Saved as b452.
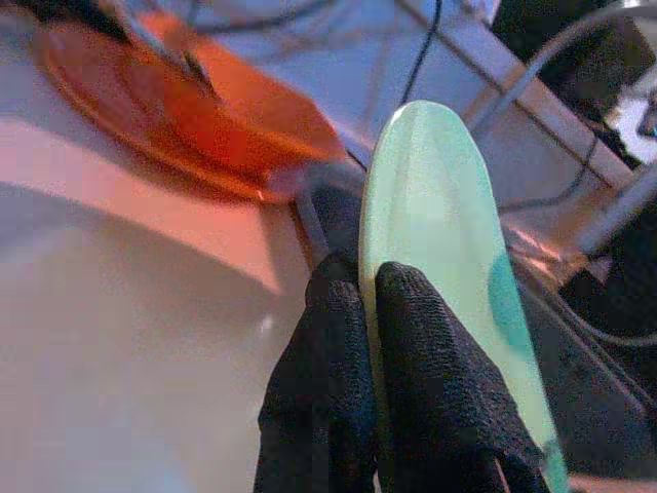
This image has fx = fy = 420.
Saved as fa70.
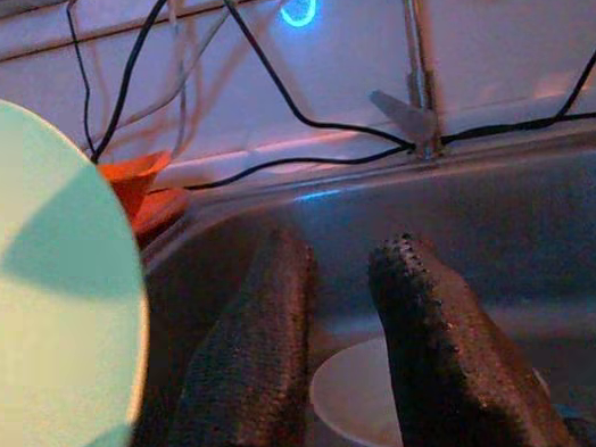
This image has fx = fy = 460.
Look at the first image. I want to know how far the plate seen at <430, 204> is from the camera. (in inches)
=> Roughly 6.5 in
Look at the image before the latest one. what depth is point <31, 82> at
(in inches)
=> Roughly 9.9 in
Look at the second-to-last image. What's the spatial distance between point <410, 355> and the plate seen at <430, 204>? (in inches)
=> Roughly 4.3 in
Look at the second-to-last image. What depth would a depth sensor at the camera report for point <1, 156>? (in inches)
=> Roughly 7.6 in
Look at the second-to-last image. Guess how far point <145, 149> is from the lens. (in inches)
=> Roughly 10.2 in
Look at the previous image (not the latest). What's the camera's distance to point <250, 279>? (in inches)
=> Roughly 9.3 in
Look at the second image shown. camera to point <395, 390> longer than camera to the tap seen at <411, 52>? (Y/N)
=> N
